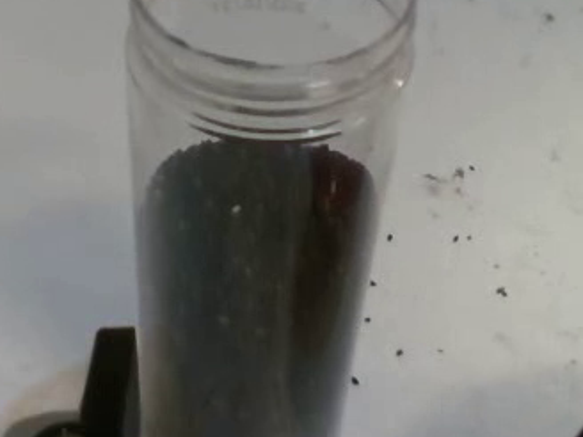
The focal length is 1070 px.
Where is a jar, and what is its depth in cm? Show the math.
Pixel: (274, 4)
Endpoints: (134, 188), (377, 208)
Apparent size = sqrt((377 - 134)^2 + (208 - 188)^2) = 244 px
Real size ≈ 6.1 cm
Depth = focal length * real size / apparent size = 1070 * 6.1 / 244 = 26.8 cm
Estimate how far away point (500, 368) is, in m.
0.376
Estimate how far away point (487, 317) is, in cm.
39.0
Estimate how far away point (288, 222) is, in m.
0.248
